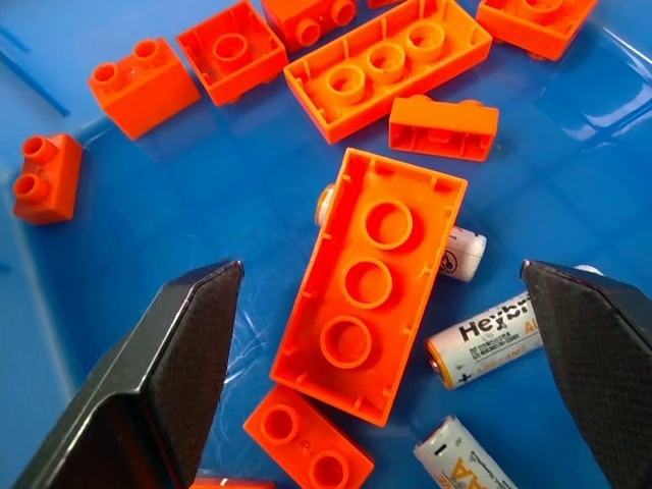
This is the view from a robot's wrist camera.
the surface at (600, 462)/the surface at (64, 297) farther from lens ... surface at (64, 297)
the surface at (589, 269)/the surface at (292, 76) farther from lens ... surface at (292, 76)
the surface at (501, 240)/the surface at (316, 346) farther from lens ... surface at (501, 240)
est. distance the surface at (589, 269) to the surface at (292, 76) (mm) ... 118
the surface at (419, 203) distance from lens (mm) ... 111
